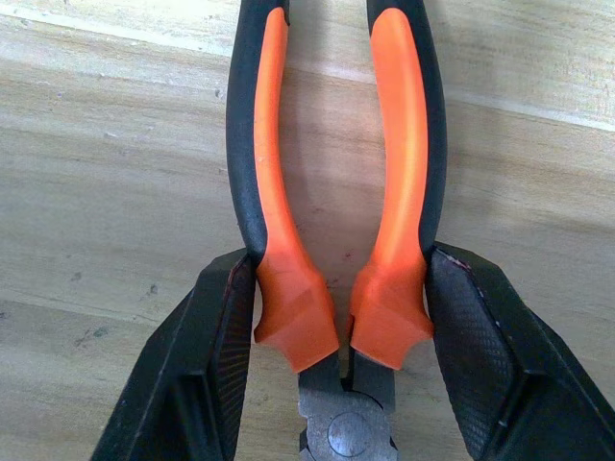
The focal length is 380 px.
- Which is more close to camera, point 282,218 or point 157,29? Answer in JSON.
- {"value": "point 282,218"}
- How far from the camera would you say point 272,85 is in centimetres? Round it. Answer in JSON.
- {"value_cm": 9}
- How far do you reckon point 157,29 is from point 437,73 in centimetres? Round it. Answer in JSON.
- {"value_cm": 8}
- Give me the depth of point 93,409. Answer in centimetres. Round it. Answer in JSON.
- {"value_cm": 10}
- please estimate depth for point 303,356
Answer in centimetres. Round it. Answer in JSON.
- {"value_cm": 9}
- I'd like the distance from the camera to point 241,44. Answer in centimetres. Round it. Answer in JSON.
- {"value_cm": 9}
